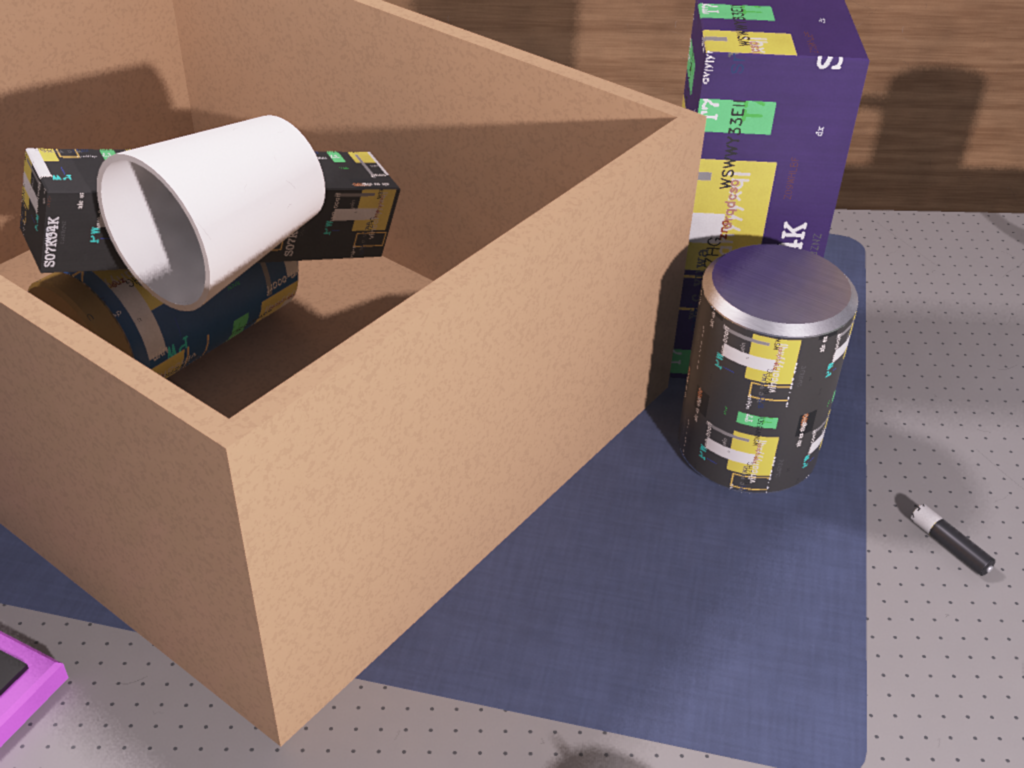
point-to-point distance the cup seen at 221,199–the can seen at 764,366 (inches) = 10.1
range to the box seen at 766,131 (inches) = 22.5
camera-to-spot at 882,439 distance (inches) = 25.2
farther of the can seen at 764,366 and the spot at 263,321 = spot at 263,321
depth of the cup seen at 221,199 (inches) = 20.1
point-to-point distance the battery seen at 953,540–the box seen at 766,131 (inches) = 8.6
